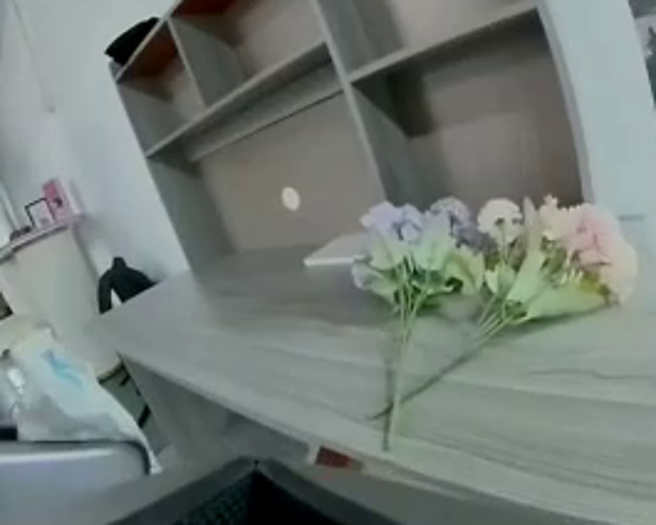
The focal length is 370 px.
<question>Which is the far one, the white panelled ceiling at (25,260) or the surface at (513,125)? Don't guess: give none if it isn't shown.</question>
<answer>none</answer>
